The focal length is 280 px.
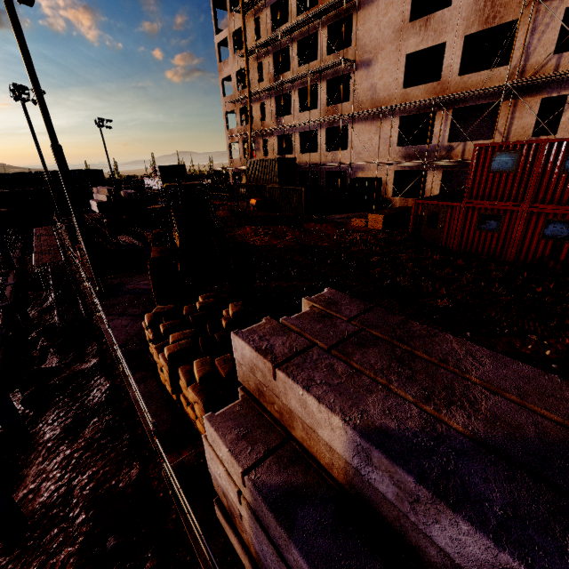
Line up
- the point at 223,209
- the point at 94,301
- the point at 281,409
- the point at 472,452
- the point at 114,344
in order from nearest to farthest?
the point at 472,452 < the point at 281,409 < the point at 114,344 < the point at 94,301 < the point at 223,209

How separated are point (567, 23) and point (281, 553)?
3108 centimetres

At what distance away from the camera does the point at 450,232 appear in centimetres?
1482

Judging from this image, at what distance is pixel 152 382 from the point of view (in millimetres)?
7012

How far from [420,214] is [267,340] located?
50.4ft

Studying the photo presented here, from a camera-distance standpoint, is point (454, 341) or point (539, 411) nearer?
point (539, 411)

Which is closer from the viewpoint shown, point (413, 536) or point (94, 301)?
point (413, 536)

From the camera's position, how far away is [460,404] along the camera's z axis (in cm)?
231

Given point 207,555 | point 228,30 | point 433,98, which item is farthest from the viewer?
point 228,30

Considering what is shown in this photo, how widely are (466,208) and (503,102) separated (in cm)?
976

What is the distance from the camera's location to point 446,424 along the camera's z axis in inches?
84.6

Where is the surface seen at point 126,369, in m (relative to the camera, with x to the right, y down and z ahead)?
(-3.32, 1.78, 5.98)

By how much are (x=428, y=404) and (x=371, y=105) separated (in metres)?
28.0

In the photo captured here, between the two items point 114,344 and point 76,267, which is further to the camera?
point 76,267

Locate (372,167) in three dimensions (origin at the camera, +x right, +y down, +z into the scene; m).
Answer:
(8.02, -10.59, 25.78)

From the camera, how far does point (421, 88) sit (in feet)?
68.8

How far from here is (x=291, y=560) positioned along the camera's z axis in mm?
2242

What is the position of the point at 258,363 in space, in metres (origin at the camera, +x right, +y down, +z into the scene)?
(-0.29, 0.86, 3.09)

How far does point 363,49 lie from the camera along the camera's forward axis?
23.5 metres

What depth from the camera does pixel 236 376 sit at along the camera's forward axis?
5.31 metres

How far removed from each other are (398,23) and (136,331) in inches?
1071

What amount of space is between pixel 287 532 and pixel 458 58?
26.3 m

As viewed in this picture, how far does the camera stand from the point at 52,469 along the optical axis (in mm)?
12133
